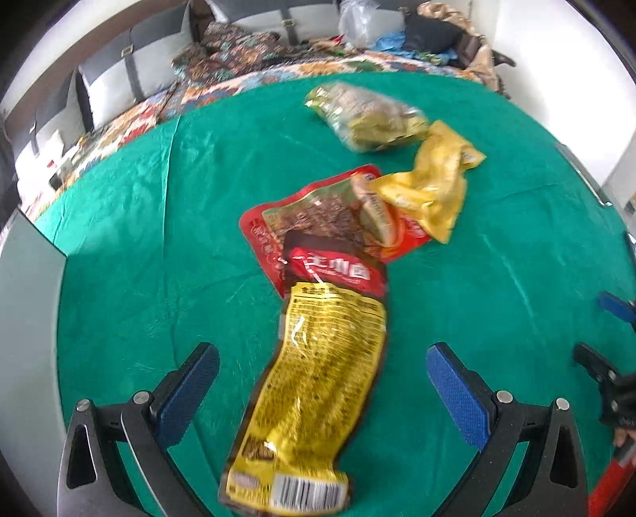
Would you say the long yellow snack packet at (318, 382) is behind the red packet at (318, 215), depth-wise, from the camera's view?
No.
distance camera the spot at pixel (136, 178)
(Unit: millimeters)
219 mm.
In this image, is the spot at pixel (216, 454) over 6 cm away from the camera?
Yes.
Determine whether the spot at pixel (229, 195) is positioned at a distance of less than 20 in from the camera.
Yes.
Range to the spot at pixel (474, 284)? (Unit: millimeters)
144 mm.
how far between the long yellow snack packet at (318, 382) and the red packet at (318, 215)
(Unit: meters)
0.104 m.
